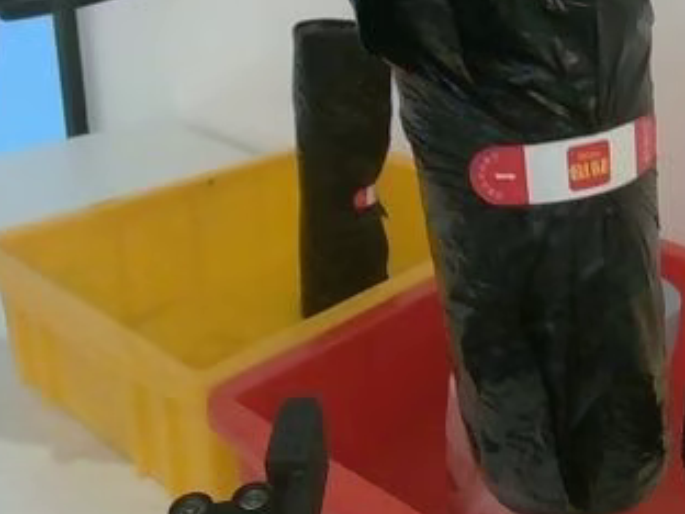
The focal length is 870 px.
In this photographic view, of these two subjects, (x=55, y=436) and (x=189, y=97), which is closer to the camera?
(x=55, y=436)

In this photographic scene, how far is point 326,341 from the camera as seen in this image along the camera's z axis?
1.118 ft

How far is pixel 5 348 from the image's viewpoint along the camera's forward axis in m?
0.47

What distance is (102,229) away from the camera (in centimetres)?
46.5

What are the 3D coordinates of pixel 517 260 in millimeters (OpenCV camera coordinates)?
(30, 1, 146)

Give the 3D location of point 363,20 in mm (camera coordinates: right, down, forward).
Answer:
(3, -38, 137)

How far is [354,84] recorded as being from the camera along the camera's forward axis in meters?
0.42

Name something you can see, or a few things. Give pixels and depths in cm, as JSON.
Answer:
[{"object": "garbage bag", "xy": [530, 135], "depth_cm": 13.6}]

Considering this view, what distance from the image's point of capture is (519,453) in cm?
16.2

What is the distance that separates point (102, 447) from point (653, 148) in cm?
31.3

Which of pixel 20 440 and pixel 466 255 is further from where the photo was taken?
pixel 20 440

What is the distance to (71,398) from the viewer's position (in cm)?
40.9

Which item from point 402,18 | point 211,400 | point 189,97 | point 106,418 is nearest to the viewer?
point 402,18

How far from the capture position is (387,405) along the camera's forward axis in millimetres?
373

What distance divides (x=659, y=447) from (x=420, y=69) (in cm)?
8.9

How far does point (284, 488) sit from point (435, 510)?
0.21 m

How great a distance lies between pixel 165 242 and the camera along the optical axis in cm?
49.2

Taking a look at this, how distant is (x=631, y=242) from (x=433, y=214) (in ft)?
0.12
